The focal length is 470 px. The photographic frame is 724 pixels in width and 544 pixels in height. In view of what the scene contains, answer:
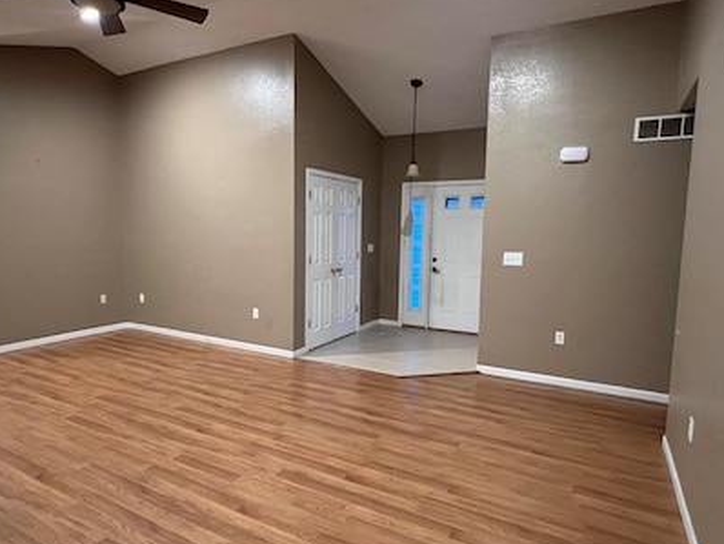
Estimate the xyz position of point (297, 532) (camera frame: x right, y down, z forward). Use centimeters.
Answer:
(-31, 123, 221)

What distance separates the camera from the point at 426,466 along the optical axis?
288cm

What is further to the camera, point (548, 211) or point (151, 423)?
point (548, 211)

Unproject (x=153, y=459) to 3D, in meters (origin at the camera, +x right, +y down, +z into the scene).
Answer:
(-1.29, 1.15, 2.82)

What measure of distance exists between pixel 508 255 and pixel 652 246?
1.12 m

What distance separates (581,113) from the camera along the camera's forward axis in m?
4.19

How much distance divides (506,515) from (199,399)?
8.24 ft

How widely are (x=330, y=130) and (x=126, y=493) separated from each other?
4253 mm

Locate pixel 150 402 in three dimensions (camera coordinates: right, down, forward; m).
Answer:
(-1.72, 1.06, 3.70)

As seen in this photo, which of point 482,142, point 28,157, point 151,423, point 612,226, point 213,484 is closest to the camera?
point 213,484

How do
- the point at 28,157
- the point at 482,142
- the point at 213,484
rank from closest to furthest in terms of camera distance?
the point at 213,484 < the point at 28,157 < the point at 482,142

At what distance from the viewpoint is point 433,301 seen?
6770 millimetres

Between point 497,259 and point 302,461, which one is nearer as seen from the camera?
point 302,461

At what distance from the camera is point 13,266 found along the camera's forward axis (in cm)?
507

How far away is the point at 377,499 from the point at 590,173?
322 cm

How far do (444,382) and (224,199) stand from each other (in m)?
3.12

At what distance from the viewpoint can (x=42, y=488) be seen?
97.1 inches

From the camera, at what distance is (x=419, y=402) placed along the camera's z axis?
392cm

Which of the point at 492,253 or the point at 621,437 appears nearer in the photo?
the point at 621,437

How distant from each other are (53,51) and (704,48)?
6155mm

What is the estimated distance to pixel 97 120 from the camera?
5.79 metres

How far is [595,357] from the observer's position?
430cm

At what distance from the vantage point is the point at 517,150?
4438mm
